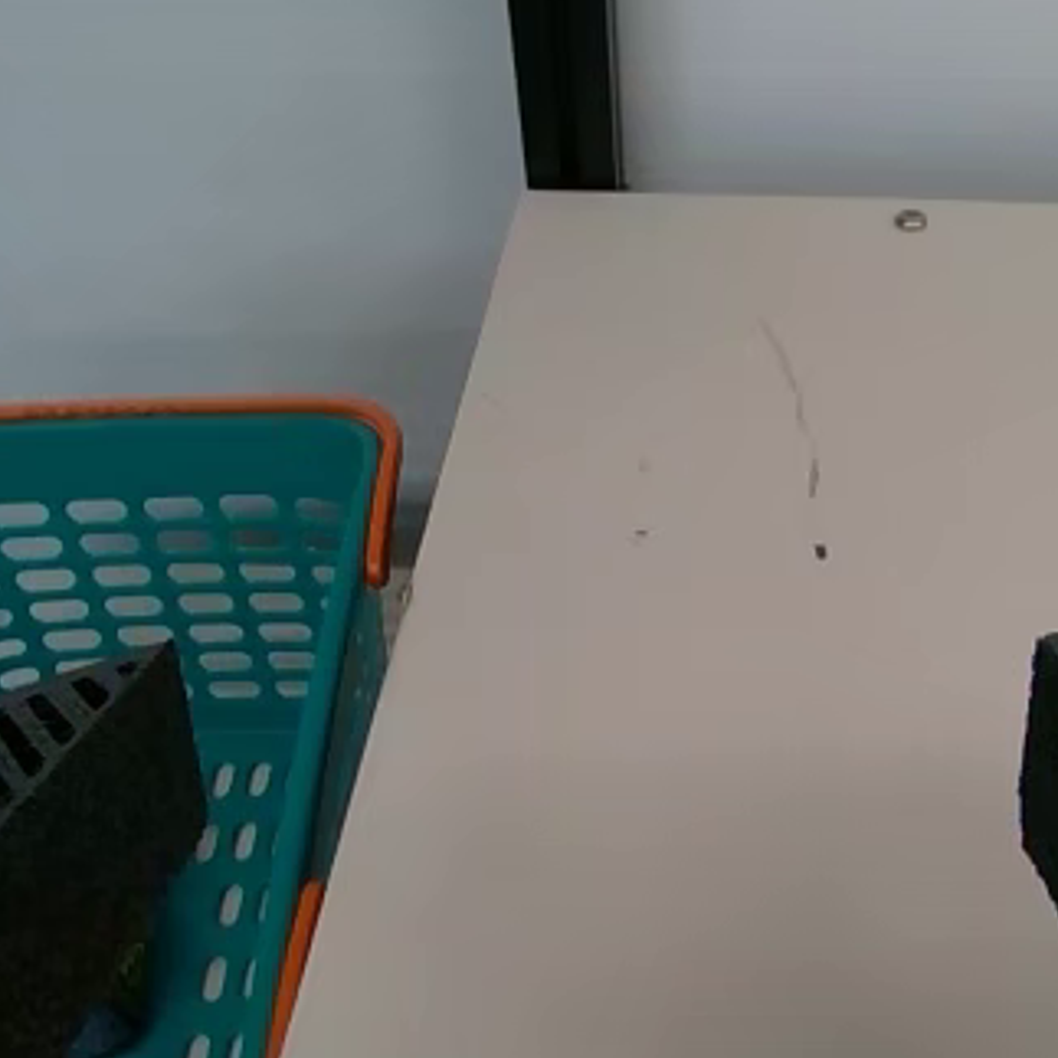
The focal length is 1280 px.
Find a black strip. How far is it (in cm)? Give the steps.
Position in the image: (571, 132)
Edges: (513, 45), (611, 39)
Size in the image = sqrt((611 - 513)^2 + (45 - 39)^2) = 98 px
True size: about 4.0 cm
Depth = focal length * true size / size in the image = 1280 * 4.0 / 98 = 52.2 cm
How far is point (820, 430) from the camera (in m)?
0.449
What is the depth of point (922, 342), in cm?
48.4
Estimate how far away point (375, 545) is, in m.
0.451
